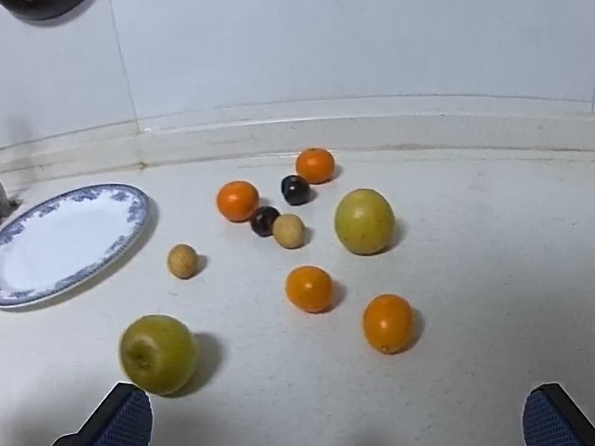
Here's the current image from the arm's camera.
Looking at the orange at (389, 315) and the yellow-green fruit at (365, 221), which would be longer if you measured them in real life?
the yellow-green fruit
For the orange at (389, 315) to reach the blue-patterned white plate at (75, 232), which vertical direction in the image does it need to move?
up
Tell me whether the orange at (389, 315) is left or right of the blue-patterned white plate at (75, 232) in the image.
right
